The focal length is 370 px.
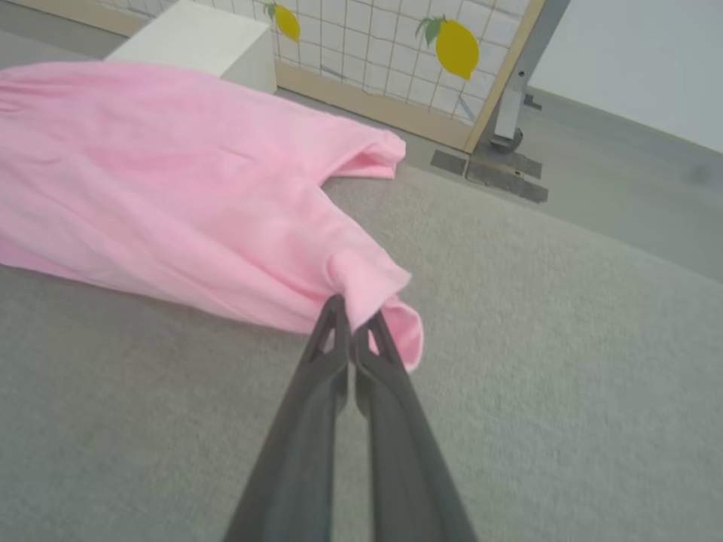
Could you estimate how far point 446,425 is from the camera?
0.203 metres

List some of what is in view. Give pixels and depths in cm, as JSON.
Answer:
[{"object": "lemon-print screen", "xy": [383, 45], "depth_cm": 67.9}, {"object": "white box", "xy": [194, 41], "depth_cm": 68.3}]

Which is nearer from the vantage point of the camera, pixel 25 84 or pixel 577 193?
pixel 25 84

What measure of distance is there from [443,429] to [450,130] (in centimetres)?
69.4

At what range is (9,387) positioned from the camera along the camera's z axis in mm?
181

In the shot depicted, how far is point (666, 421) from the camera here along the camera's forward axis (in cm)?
22.3

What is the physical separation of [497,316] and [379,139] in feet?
0.491

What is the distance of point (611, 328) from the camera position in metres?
0.249

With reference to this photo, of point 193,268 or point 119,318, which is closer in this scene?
point 193,268

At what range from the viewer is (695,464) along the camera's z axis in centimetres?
21.4

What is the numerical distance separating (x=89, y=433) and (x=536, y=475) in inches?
9.04

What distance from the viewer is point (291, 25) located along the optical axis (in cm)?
71.1

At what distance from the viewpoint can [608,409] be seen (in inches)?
8.73

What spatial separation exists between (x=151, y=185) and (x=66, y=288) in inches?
3.13

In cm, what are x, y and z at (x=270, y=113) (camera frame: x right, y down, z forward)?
(-6.6, -11.6, 27.0)

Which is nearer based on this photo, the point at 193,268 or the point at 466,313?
the point at 193,268

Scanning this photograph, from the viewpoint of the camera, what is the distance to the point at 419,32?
2.088 ft

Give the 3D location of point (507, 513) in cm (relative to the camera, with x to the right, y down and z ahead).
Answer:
(7.2, 12.0, 18.7)
